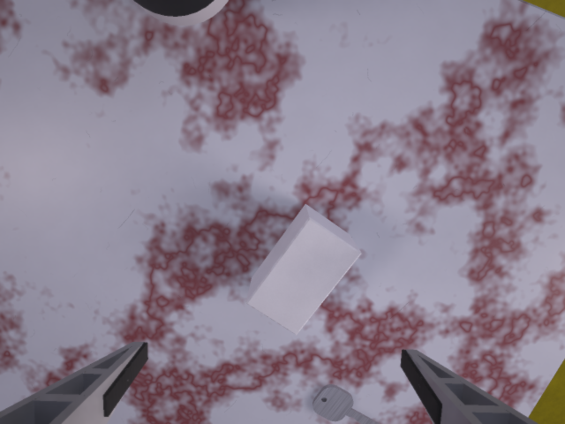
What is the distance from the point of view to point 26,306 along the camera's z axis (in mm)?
229

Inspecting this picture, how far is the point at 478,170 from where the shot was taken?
0.673 feet

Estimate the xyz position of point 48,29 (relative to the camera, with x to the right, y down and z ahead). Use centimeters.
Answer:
(-13.3, -10.4, 19.0)

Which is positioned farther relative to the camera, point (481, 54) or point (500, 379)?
point (500, 379)

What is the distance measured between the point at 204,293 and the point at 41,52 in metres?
0.174

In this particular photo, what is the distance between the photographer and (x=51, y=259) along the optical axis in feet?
0.725

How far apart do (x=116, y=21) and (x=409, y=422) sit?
330 millimetres

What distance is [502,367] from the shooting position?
0.236m

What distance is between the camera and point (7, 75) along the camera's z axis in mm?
196

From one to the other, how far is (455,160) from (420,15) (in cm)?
8.5

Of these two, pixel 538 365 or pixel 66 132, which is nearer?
pixel 66 132

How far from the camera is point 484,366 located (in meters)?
0.236

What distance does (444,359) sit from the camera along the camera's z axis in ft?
0.770

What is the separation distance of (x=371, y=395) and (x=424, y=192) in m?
0.151

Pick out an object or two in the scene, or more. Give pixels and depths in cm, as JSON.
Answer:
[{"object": "block", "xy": [302, 269], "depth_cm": 18.2}, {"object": "key", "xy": [337, 405], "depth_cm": 24.1}]

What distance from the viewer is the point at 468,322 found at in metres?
0.228

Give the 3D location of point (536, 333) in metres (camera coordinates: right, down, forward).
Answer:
(0.175, 0.084, 0.230)

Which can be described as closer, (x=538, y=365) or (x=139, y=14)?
(x=139, y=14)
